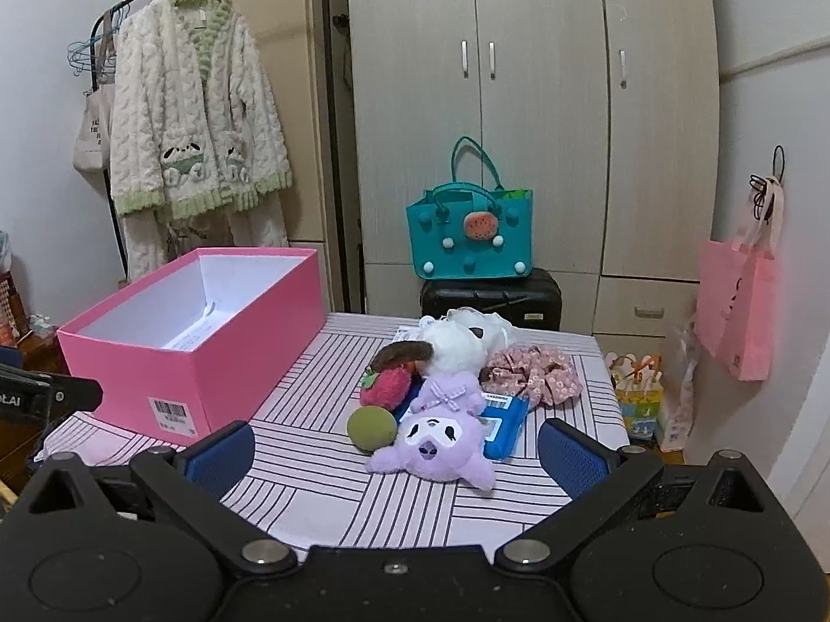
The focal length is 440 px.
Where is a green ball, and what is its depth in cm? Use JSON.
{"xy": [371, 428], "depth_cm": 36.3}
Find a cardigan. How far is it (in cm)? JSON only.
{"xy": [196, 126], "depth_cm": 98.2}
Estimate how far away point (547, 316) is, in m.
1.033
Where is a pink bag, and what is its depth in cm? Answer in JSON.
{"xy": [736, 270], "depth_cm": 77.0}
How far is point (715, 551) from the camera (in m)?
0.045
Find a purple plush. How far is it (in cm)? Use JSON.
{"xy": [439, 439], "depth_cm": 33.8}
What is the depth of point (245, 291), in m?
0.619
